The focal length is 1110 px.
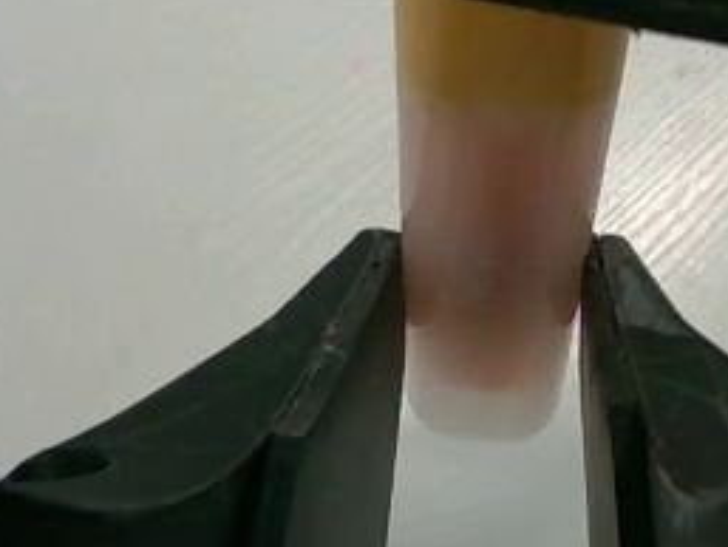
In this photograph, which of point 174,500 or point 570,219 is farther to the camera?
point 570,219

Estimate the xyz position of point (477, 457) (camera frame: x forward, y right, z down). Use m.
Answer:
(0.319, 0.033, 0.051)

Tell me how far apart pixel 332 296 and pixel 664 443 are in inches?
1.98

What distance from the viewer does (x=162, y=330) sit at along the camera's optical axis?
12.89 inches

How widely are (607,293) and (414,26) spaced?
1.38 inches

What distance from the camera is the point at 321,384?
0.096m

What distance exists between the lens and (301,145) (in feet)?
1.126

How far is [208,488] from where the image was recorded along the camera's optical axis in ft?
0.224

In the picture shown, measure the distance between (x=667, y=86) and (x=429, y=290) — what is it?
0.784ft

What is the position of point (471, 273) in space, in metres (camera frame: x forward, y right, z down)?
(0.132, 0.013, 0.000)

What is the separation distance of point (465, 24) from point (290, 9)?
0.262m

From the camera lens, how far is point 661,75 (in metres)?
0.351

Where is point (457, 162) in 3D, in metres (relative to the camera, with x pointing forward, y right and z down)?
(0.118, 0.010, -0.012)

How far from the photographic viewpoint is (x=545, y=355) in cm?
14.5

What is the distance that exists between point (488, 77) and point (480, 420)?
0.060 m

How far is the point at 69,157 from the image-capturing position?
0.341 meters

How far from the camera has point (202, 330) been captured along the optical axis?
0.327 meters

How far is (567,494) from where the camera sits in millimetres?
315

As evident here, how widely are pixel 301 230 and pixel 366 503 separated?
0.223m
